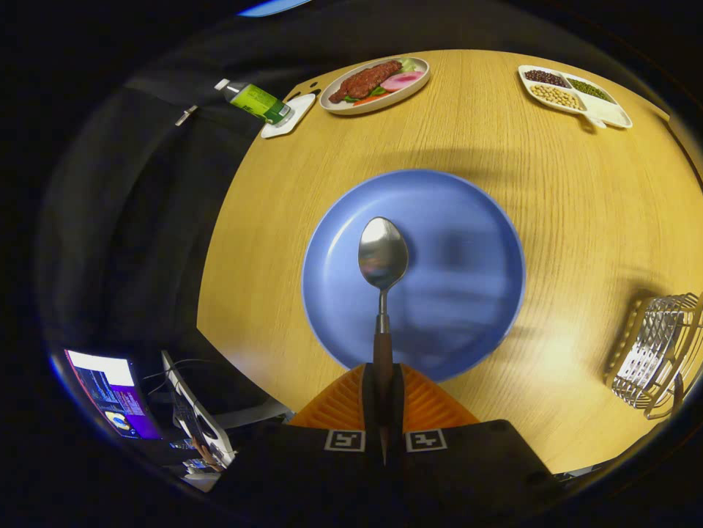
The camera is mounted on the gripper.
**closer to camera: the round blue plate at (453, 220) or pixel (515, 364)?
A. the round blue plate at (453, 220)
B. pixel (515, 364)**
B

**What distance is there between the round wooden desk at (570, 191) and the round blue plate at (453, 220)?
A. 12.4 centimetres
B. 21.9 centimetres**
A

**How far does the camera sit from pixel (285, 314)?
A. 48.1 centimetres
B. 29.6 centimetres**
B

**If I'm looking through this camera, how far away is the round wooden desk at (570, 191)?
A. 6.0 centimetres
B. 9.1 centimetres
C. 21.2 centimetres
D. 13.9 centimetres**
D

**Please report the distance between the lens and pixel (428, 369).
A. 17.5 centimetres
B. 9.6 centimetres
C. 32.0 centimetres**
A

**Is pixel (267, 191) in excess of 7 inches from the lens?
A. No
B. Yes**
B

